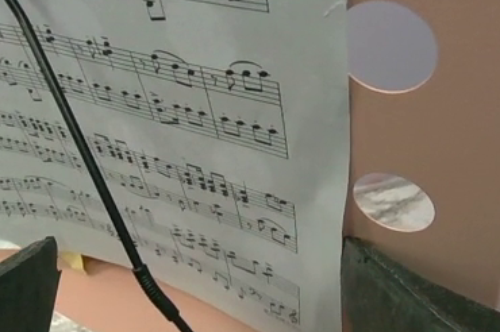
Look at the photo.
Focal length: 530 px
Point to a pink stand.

(x=457, y=56)

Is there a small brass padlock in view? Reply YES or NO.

NO.

